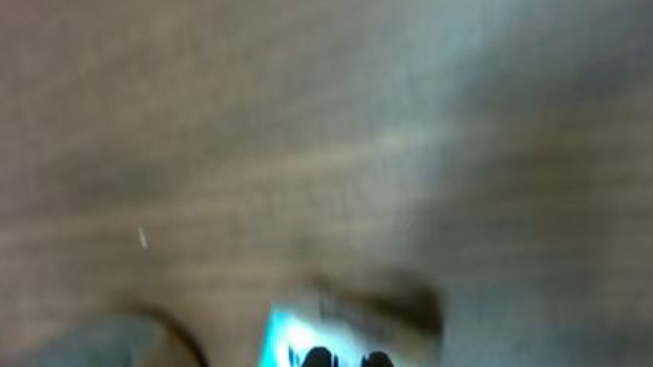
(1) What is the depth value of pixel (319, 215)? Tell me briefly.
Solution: Depth: 16.6 cm.
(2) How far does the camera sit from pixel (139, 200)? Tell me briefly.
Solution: Roughly 18.9 cm from the viewpoint.
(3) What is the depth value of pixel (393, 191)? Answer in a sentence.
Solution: It's 15.6 cm away.
